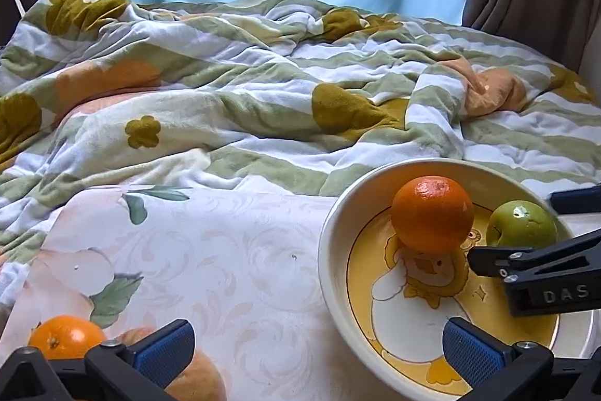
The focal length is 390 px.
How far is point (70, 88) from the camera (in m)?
0.630
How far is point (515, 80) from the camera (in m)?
0.743
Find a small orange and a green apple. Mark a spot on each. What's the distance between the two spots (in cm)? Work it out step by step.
Small orange: at (431, 215), depth: about 23.8 cm
Green apple: at (518, 222), depth: about 22.6 cm
Difference across the image: about 5.7 cm
Depth difference = 23.8 - 22.6 = 1.2 cm
Straight-line distance = sqrt(difference across the image^2 + depth difference^2) = sqrt(5.7^2 + 1.2^2) = 5.8 cm
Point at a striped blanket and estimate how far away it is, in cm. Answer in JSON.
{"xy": [278, 91], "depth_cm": 64.1}
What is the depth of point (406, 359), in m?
0.214
